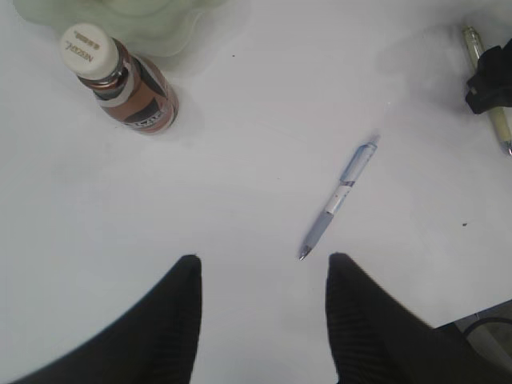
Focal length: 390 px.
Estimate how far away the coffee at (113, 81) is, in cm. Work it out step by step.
True size ≈ 4.6 cm
Endpoints: (96, 99), (139, 56)
Size in pixels = √((139 - 96)² + (99 - 56)²) = 61 px
Distance = focal length · true size / size in pixels = 390 · 4.6 / 61 = 29.4 cm
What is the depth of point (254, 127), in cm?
40.8
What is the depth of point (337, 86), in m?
0.410
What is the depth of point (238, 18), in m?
0.413
